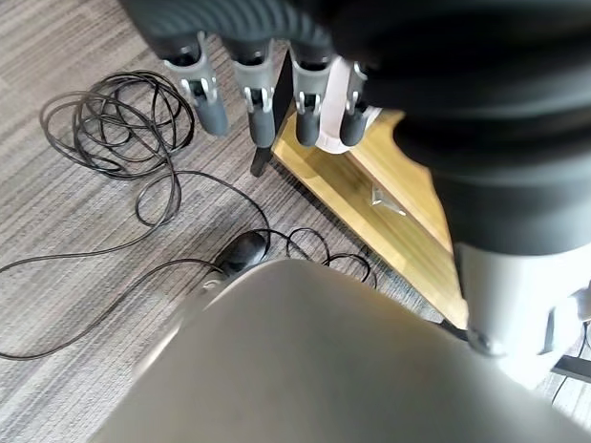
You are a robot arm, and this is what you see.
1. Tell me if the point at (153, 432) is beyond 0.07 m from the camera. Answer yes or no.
Yes
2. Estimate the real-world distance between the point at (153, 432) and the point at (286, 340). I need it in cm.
5.7 cm
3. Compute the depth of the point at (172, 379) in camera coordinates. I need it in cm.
12.3 cm
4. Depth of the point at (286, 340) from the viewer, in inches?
4.8 in
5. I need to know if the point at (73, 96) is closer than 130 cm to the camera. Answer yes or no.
Yes
